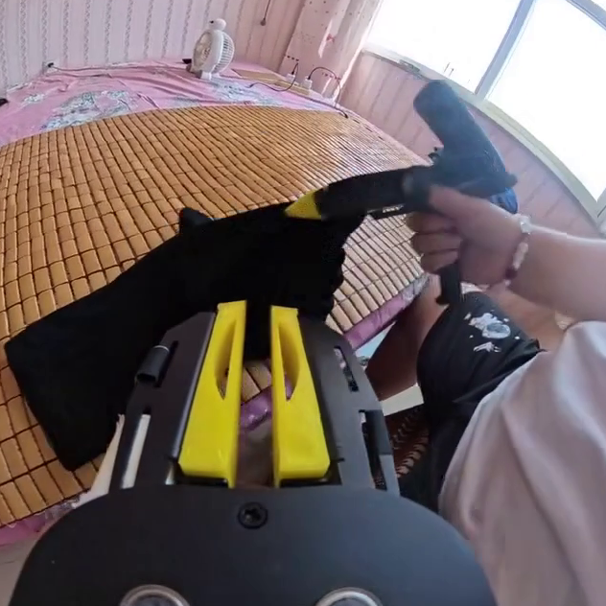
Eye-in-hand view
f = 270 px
Where in the image do you see a bamboo mat, and how far from the camera (in centimetres)?
=> (117, 179), 40.2 cm
